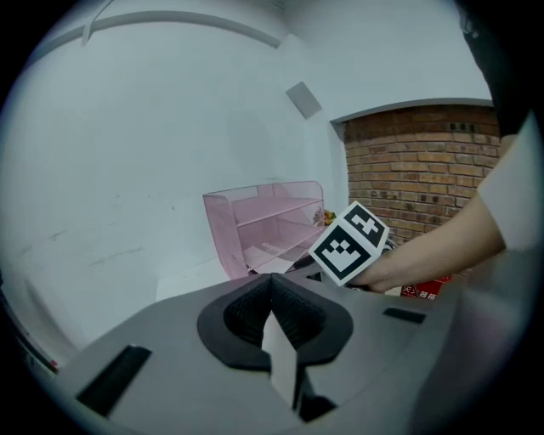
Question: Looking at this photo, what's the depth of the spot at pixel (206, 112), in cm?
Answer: The camera is 39.0 centimetres from the spot at pixel (206, 112).

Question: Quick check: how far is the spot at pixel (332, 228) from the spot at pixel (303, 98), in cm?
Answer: My estimate is 87.6 centimetres.

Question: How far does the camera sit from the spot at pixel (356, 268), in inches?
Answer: I'd estimate 4.8 inches.

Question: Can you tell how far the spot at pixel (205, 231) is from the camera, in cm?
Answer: Estimated at 46.2 centimetres.

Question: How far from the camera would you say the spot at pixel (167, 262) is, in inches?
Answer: The spot at pixel (167, 262) sits about 15.1 inches away.

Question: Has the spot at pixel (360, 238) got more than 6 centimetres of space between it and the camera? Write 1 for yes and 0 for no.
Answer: 1

